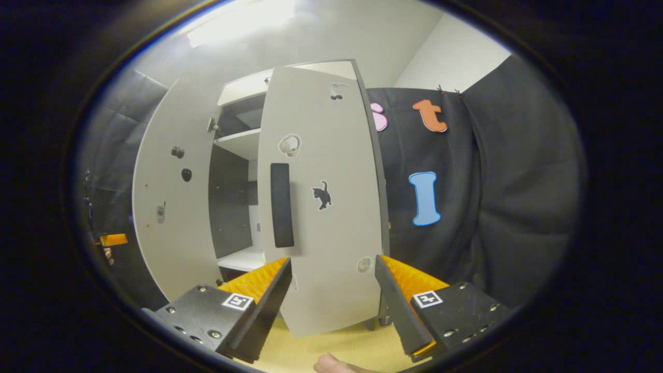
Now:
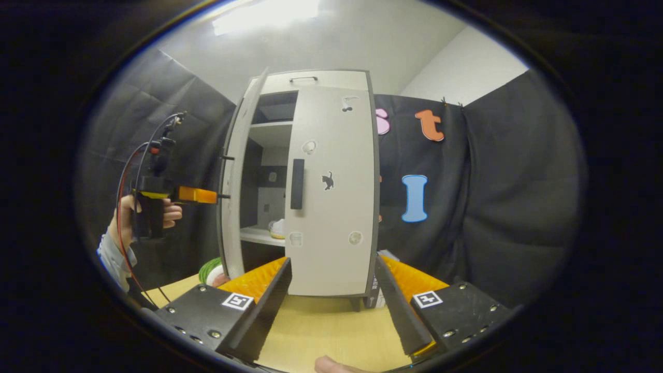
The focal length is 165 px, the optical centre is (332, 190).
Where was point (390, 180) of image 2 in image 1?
[396, 181]
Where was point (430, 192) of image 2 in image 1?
[441, 190]
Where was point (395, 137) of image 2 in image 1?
[395, 132]
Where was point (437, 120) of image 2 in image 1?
[437, 110]
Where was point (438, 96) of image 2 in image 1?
[433, 84]
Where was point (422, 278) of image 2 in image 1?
on the gripper
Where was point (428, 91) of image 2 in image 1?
[421, 81]
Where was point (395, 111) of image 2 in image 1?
[391, 105]
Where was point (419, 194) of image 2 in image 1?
[429, 193]
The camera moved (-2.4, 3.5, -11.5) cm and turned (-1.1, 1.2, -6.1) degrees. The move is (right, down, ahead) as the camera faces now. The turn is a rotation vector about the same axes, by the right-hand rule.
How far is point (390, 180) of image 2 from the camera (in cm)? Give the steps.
Same point in image 1: (396, 181)
Lens distortion: small
Without the rotation = (396, 181) rotated by (1.1, -1.2, 6.1) degrees = (393, 185)
Parallax in y = 185 - 180 = 5 px, too small to triangulate
Depth ≈ 96.3 cm
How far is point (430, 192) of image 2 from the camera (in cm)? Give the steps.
Same point in image 1: (441, 190)
Lens distortion: too large to triangulate
Depth ≈ 92.2 cm
